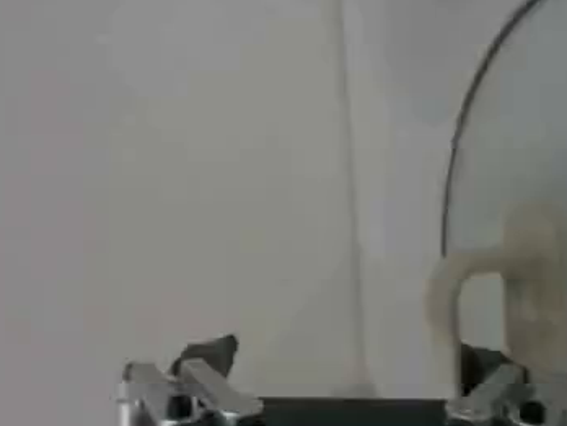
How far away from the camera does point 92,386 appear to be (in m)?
0.618

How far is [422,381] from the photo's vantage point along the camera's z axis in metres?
0.459

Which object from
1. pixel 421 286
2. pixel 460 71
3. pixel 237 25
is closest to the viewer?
pixel 460 71

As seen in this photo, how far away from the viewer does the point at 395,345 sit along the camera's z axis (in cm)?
52.3

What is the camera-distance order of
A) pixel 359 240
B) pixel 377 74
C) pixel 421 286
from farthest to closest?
pixel 359 240, pixel 377 74, pixel 421 286

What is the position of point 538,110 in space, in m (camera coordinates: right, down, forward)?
(0.116, -0.047, 0.237)

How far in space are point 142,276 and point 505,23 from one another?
0.463m

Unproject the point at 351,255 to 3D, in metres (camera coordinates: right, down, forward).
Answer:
(0.078, 0.048, 0.613)

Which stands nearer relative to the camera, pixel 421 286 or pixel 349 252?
pixel 421 286

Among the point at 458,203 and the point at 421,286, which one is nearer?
the point at 458,203

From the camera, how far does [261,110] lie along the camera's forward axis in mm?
575

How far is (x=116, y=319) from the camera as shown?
606 millimetres

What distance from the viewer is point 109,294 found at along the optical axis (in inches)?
23.63

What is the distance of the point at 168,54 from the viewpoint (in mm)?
557

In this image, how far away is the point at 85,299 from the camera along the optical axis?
59.9 centimetres

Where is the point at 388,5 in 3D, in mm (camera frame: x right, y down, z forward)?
(83, -162, 416)

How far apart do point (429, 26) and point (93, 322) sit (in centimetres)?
46.7

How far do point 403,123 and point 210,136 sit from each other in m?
0.233

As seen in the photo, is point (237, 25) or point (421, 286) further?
point (237, 25)

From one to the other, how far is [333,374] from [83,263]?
31.2 cm

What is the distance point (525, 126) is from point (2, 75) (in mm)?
504

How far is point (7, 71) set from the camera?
1.799ft

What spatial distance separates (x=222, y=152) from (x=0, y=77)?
229mm
